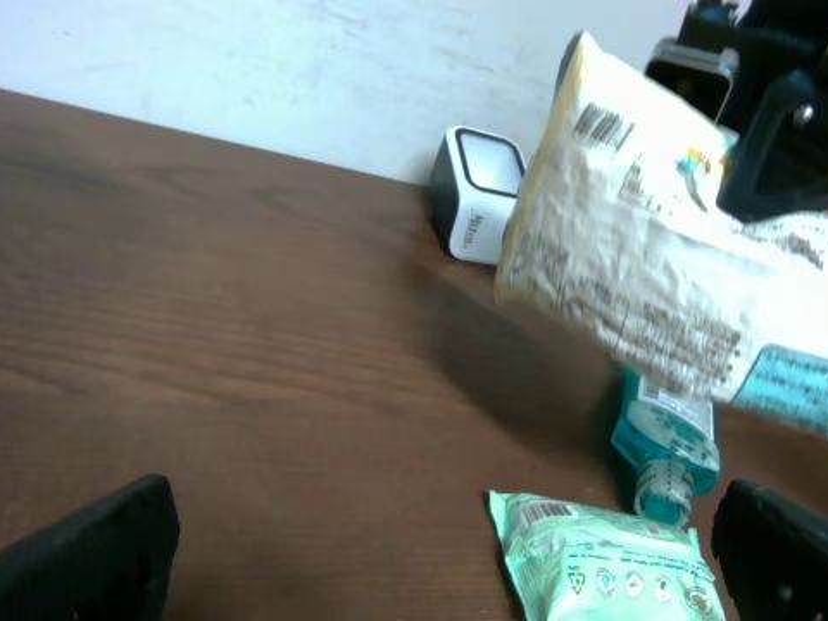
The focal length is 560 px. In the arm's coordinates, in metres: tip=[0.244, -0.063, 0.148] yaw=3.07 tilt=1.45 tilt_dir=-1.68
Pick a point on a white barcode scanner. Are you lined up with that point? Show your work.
White barcode scanner: pixel (478, 171)
Where the gripper would land if it went straight down: below the image
Error right in the image: about 0.062 m
Error up in the image: about 0.435 m
Image right, in the arm's axes = (cos(yaw), sin(yaw)) = (cos(3.07), sin(3.07)) = (-0.997, 0.072)
Image up, in the arm's axes = (-sin(yaw), cos(yaw)) = (-0.072, -0.997)
Move = error right * image right + error up * image up = 0.062 * (-0.997, 0.072) + 0.435 * (-0.072, -0.997) = (-0.093, -0.429) m
Goal = tip + move = (0.244, -0.063) + (-0.093, -0.429) = (0.151, -0.492) m
Length of the move = sqrt((-0.093)^2 + (-0.429)^2) = 0.439 m
Lined up (within 0.02 m)? 0.439 >= 0.02, so no
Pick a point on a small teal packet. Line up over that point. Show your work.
Small teal packet: pixel (604, 566)
Where the gripper would land if it went straight down: below the image
Error right in the image: about 0.130 m
Error up in the image: about 0.093 m
Image right, in the arm's axes = (cos(yaw), sin(yaw)) = (cos(3.07), sin(3.07)) = (-0.997, 0.072)
Image up, in the arm's axes = (-sin(yaw), cos(yaw)) = (-0.072, -0.997)
Move = error right * image right + error up * image up = 0.130 * (-0.997, 0.072) + 0.093 * (-0.072, -0.997) = (-0.136, -0.083) m
Goal = tip + move = (0.244, -0.063) + (-0.136, -0.083) = (0.108, -0.146) m
Length of the move = sqrt((-0.136)^2 + (-0.083)^2) = 0.159 m
Lined up before the move (within 0.02 m)? 0.159 >= 0.02, so no
